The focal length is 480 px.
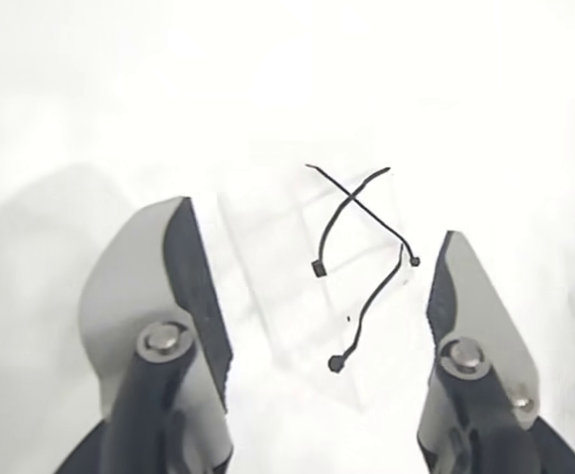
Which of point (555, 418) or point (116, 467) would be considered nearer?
point (116, 467)

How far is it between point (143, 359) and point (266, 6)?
150mm

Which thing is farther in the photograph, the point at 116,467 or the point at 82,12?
the point at 82,12

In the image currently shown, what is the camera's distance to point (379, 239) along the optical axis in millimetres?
231

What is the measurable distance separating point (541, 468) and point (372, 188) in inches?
6.47

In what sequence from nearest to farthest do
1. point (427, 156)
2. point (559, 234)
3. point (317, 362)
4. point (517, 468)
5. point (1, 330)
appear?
point (517, 468) → point (1, 330) → point (317, 362) → point (427, 156) → point (559, 234)

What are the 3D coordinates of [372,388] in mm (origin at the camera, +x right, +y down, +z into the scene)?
(43, 77, 238)

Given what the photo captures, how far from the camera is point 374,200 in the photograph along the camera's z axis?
0.227 meters

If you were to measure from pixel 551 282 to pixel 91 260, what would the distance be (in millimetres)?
333

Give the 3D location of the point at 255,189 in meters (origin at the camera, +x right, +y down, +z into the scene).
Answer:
(-0.012, -0.019, 0.187)

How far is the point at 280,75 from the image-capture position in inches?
7.45

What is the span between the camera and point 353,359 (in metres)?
0.228

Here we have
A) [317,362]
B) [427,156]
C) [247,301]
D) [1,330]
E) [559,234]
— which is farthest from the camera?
[559,234]

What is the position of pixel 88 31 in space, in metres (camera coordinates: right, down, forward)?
(-0.061, -0.063, 0.147)

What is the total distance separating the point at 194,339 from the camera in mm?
87

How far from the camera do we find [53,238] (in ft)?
0.479

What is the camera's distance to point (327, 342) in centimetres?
21.6

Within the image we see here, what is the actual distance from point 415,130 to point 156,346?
0.195 metres

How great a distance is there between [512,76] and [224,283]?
0.766 ft

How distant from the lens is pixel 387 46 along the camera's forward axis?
0.733ft

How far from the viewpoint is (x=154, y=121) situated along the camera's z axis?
0.161 metres

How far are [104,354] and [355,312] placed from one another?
0.501ft

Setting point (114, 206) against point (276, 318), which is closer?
point (114, 206)
